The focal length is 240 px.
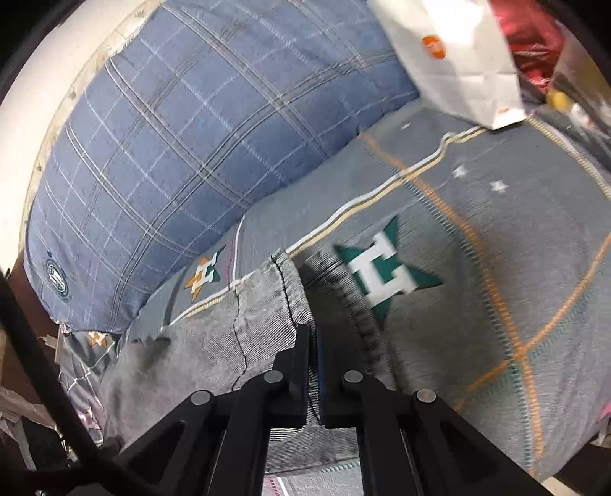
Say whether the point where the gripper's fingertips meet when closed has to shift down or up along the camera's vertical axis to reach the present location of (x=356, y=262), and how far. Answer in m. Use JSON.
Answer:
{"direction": "up", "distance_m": 0.040}

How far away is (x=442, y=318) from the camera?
4.70 inches

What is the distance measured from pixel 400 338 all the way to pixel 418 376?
1.00 inches

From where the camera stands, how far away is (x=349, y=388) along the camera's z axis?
0.238ft

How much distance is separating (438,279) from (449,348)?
0.144ft

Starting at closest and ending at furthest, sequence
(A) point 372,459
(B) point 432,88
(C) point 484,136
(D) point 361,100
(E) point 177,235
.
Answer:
(A) point 372,459 → (C) point 484,136 → (B) point 432,88 → (D) point 361,100 → (E) point 177,235

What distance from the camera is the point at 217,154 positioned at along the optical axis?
279 mm

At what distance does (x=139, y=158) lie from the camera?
0.831ft

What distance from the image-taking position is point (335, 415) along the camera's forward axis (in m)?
0.064

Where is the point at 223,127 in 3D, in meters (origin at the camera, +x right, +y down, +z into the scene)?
(-0.112, -0.184, 0.256)

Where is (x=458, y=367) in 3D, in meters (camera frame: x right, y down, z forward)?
(0.081, 0.054, 0.100)

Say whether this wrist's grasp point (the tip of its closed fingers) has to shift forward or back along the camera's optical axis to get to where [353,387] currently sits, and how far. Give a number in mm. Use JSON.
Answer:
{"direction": "back", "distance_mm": 57}

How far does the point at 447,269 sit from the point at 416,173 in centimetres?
9.5

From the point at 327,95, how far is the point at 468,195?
22.9cm

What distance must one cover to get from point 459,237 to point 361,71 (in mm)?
266

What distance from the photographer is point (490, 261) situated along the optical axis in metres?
0.113

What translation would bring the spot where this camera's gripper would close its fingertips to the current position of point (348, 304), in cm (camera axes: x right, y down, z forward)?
(2.6, -1.1, 2.5)

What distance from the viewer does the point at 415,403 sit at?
0.207ft

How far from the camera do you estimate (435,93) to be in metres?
0.194

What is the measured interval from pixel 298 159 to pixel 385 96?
16.3cm

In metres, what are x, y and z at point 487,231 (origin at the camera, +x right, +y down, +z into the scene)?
(0.117, -0.023, 0.120)

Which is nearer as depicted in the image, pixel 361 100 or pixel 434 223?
pixel 434 223

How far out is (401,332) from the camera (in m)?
0.128

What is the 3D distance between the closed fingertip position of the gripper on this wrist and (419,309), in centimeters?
6.7

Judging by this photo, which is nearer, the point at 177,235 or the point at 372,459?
the point at 372,459

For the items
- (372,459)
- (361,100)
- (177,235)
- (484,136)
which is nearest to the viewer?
(372,459)
